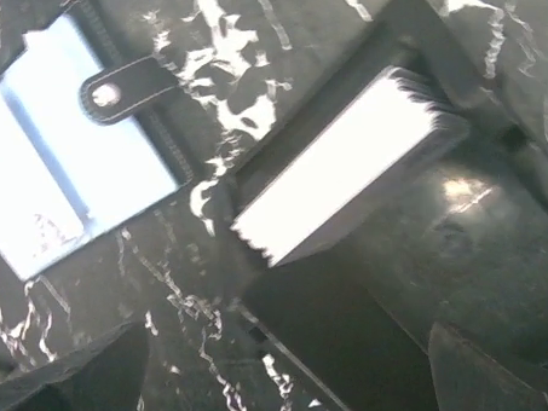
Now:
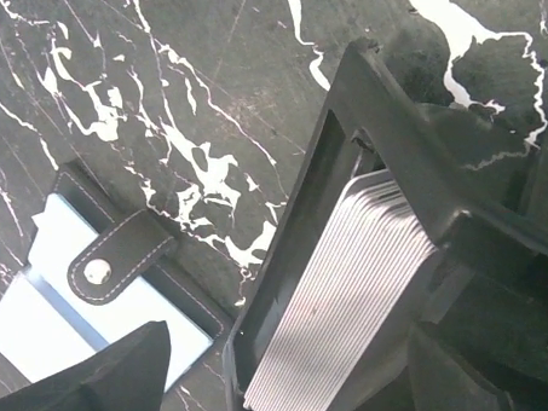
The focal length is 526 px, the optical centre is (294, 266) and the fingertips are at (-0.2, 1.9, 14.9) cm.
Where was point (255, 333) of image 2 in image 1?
[249, 175]
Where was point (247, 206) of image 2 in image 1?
[251, 78]
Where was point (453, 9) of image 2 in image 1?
out of view
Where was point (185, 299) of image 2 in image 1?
[166, 145]
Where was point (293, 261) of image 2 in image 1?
[311, 120]
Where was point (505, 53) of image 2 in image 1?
[480, 19]
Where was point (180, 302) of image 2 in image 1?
[161, 147]
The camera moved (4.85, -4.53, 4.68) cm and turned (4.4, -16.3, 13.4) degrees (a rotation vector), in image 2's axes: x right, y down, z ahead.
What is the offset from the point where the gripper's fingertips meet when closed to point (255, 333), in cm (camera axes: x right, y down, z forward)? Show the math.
Match in image 1: (249, 175)
Lens distortion: small
Corrected for the turn = (249, 175) rotated by (-4.4, 16.3, -13.4) degrees = (383, 211)
Parallax in x = 383 − 255 = 128 px
Pixels from centre = 383 − 294 = 89 px
Depth = (focal length × move right − pixels from centre × move ahead) / parallax = (526 × 4.85 − 89 × 4.68) / 128 = (2551.1 − 416.52) / 128 = 2134.58 / 128 = 16.7 cm
Right of the camera = (x − centre x) × depth / focal length = (255 − 294) × 16.7 / 526 = -1.2 cm
Down from the camera = (y − centre y) × depth / focal length = (333 − 266) × 16.7 / 526 = 2.1 cm
Offset = (right, down, depth) − fingertips = (-1.2, 2.1, 16.7) − (-0.2, 1.9, 14.9) = (-1.0, 0.2, 1.8) cm
Would the fingertips close on that exact spot? maybe
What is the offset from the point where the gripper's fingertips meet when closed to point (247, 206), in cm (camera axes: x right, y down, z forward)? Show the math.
Match in image 1: (251, 78)
Lens distortion: small
Corrected for the turn = (251, 78) rotated by (-4.4, 16.3, -13.4) degrees = (363, 119)
Parallax in x = 363 − 247 = 116 px
Pixels from centre = 363 − 294 = 69 px
Depth = (focal length × move right − pixels from centre × move ahead) / parallax = (526 × 4.85 − 69 × 4.68) / 116 = (2551.1 − 322.92) / 116 = 2228.18 / 116 = 19.2 cm
Right of the camera = (x − centre x) × depth / focal length = (247 − 294) × 19.2 / 526 = -1.7 cm
Down from the camera = (y − centre y) × depth / focal length = (206 − 266) × 19.2 / 526 = -2.2 cm
Offset = (right, down, depth) − fingertips = (-1.7, -2.2, 19.2) − (-0.2, 1.9, 14.9) = (-1.5, -4.1, 4.3) cm
Would the fingertips close on that exact spot? no
